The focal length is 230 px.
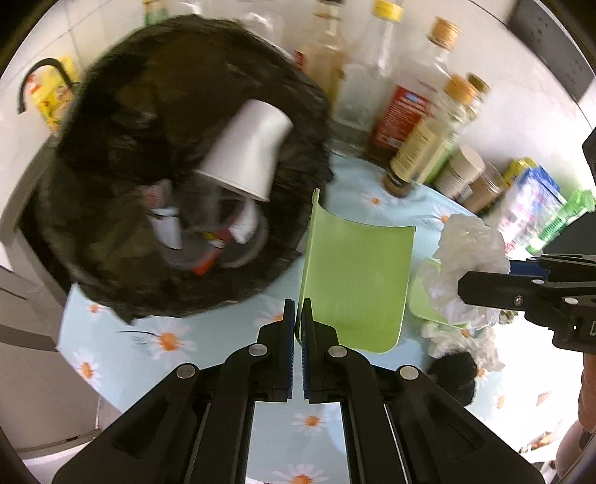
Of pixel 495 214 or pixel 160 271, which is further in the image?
pixel 495 214

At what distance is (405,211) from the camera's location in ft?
1.009

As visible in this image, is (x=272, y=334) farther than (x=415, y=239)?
No

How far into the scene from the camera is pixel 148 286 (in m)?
0.151

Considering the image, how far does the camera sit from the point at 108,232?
14.5 centimetres

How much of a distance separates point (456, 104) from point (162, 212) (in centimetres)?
29.6

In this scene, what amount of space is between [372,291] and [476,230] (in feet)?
0.255

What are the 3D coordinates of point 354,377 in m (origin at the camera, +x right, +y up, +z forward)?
(0.018, -0.041, 0.063)

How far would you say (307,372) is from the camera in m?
0.075

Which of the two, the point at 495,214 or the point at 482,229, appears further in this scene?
the point at 495,214

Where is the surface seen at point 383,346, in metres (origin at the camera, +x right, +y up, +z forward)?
(0.053, -0.061, 0.128)

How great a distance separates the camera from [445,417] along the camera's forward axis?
4.4 cm

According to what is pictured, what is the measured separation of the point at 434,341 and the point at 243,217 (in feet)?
0.853

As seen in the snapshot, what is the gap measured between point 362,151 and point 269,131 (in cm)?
18.9

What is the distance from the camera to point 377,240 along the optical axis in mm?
150

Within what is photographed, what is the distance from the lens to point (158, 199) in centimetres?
18.1

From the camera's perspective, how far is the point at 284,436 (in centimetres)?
18.3

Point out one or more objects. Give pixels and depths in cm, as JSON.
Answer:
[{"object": "white paper cup", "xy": [248, 149], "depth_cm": 18.5}, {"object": "green plastic sheet", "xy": [358, 283], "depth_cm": 14.5}, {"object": "black bag", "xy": [123, 156], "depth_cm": 16.6}]
